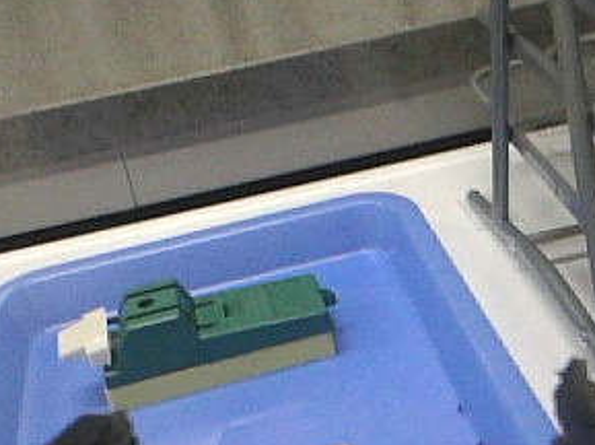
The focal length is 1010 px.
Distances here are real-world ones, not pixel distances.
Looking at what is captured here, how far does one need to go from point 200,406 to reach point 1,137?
0.266 m

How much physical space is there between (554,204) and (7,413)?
0.341 meters

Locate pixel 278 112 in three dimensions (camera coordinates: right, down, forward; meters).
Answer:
(-0.013, -0.076, 0.702)

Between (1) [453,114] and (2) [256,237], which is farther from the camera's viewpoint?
(1) [453,114]

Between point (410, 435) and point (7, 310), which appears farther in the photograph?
point (7, 310)

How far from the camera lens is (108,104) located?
68.2 cm

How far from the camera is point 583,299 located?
52.4 centimetres

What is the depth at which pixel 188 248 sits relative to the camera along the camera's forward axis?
0.612m

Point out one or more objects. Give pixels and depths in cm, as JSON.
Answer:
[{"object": "blue tray", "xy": [447, 411], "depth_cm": 47.6}]

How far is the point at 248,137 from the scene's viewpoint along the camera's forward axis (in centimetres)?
70.8

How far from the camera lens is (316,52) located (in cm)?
68.7

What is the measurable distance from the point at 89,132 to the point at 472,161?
10.39 inches

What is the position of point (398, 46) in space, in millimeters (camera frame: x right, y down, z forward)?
(69, -121, 692)

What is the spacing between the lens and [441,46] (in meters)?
0.697

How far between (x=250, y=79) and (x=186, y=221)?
0.107 metres

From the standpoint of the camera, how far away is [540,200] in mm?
630

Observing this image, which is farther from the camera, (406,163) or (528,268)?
(406,163)

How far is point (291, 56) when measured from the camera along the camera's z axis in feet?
2.252
